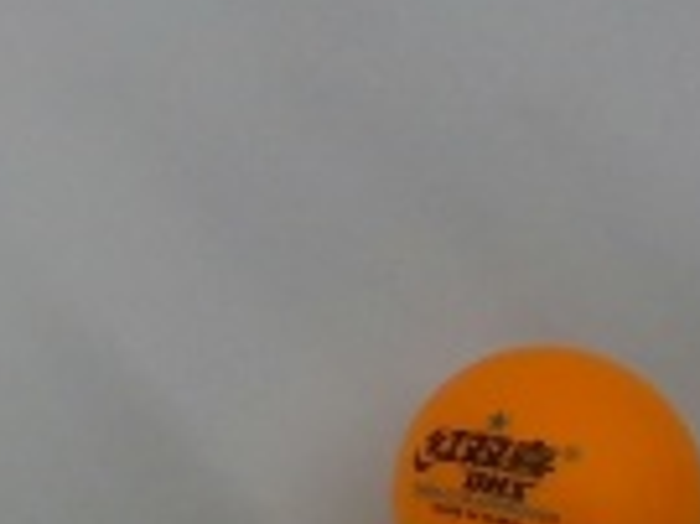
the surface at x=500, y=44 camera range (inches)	7.9
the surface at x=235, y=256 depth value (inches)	7.1
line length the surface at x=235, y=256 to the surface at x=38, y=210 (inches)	1.3
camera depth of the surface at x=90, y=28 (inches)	7.8
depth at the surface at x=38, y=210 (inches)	7.2
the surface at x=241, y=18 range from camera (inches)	7.9
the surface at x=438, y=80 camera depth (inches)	7.8
